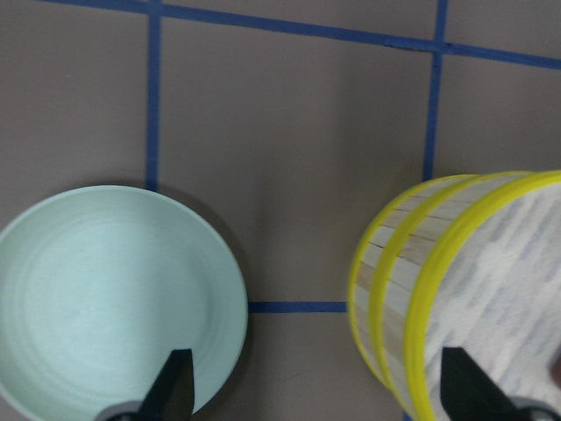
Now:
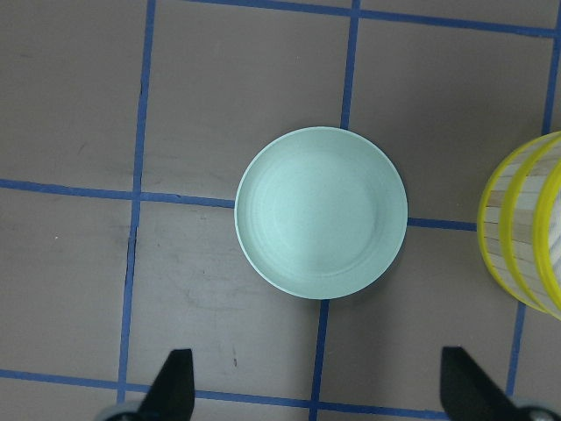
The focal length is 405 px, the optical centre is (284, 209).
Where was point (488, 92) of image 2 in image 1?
[353, 125]
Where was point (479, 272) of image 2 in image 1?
[353, 364]
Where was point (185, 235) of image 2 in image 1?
out of view
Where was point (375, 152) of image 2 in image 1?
[194, 219]
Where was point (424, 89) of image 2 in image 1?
[266, 122]
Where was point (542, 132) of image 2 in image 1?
[423, 176]
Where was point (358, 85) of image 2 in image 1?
[171, 118]
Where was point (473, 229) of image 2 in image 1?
[342, 310]
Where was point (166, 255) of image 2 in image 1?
out of view
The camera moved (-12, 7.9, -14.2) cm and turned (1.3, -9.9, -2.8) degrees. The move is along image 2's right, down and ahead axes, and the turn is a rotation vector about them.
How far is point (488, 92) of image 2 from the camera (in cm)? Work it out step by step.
Match in image 1: (353, 125)
Lens distortion: small
Without the rotation = (353, 125) rotated by (-1.3, 9.9, 2.8) degrees = (432, 136)
Disparity in x = 432 - 488 = -56 px
Pixels from centre = 432 - 284 = 148 px
Depth = (focal length * move right - pixels from centre * move ahead) / disparity = (405 * (-12) - 148 * (-14.2)) / (-56) = (-4860 - (-2101.6)) / (-56) = -2758.4 / (-56) = 49.3 cm
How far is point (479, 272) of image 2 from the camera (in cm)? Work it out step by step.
Match in image 1: (353, 364)
Lens distortion: small
Without the rotation = (353, 364) rotated by (-1.3, 9.9, 2.8) degrees = (420, 387)
Disparity in y = 387 - 272 = 115 px
Pixels from centre = 387 - 209 = 178 px
Depth = (focal length * move down - pixels from centre * move ahead) / disparity = (405 * 7.9 - 178 * (-14.2)) / 115 = (3199.5 - (-2527.6)) / 115 = 5727.1 / 115 = 49.8 cm
